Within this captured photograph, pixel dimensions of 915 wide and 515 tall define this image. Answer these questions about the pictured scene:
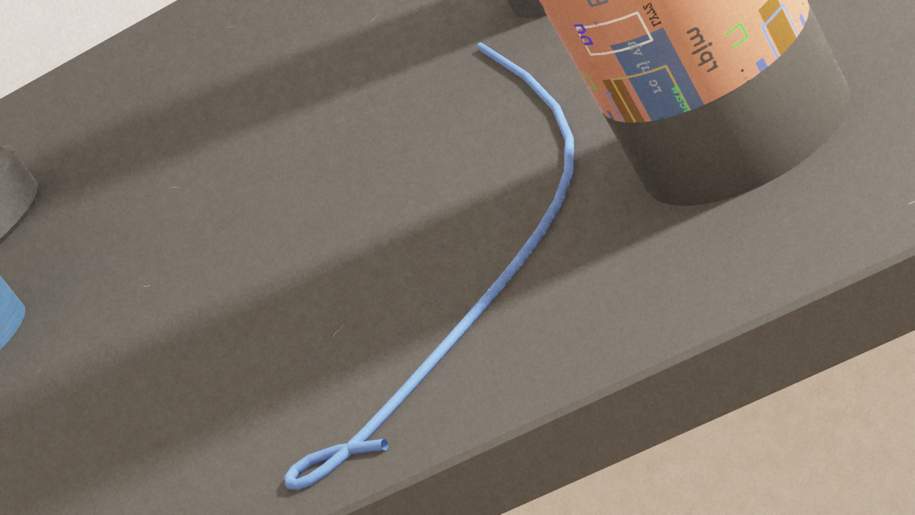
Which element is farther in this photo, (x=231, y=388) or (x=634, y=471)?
(x=634, y=471)

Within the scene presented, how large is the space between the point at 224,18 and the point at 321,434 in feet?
2.04

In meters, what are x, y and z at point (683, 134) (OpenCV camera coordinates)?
(0.083, -0.045, 0.606)

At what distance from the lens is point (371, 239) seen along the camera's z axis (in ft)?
2.48

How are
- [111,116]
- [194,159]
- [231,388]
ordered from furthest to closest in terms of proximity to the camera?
[111,116]
[194,159]
[231,388]

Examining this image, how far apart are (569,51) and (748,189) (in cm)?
8.4

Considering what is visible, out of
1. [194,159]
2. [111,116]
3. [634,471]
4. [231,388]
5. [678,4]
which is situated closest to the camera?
[678,4]

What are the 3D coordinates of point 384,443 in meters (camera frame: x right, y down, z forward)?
(-0.026, 0.068, 0.601)

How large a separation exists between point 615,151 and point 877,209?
6.29 inches

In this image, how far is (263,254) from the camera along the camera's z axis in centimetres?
80.6

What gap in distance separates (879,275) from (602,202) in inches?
6.14

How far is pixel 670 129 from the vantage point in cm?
60.7

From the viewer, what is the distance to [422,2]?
99.1 cm

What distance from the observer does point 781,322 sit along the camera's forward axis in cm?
54.4

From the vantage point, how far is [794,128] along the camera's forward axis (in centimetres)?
60.6

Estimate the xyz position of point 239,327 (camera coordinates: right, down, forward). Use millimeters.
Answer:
(-99, 32, 751)

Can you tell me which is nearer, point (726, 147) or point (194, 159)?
point (726, 147)

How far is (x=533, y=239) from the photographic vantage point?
2.179 ft

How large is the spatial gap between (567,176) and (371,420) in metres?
0.15

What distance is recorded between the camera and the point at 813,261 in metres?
0.56

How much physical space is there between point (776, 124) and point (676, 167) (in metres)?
0.04

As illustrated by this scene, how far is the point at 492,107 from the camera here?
0.81 metres
